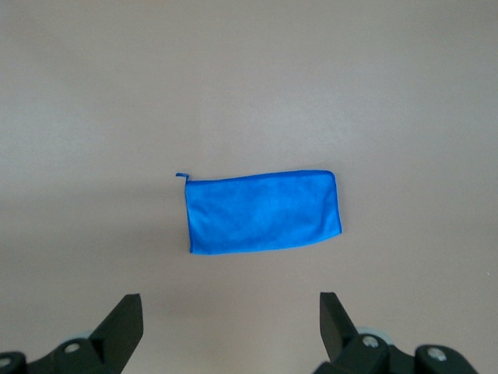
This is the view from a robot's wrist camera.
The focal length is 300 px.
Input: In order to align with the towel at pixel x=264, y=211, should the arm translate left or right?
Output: right
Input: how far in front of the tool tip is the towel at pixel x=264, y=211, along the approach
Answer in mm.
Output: 424
